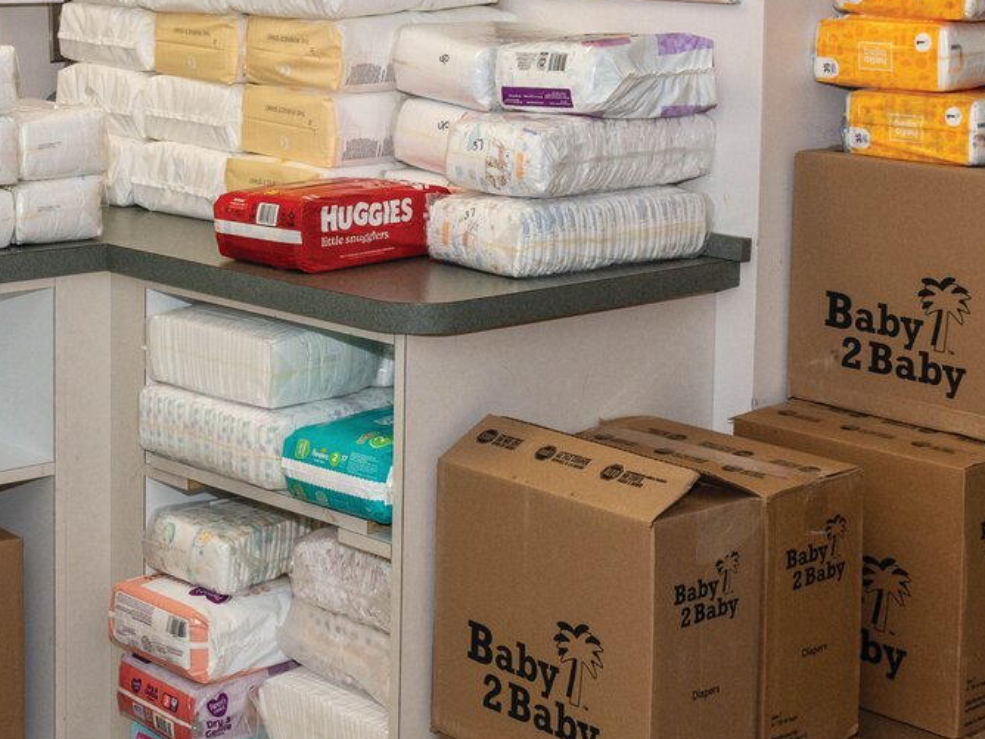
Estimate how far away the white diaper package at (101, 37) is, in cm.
348.8
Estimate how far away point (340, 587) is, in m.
2.820
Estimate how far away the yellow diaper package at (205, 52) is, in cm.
330.7
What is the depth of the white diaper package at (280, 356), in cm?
291.4
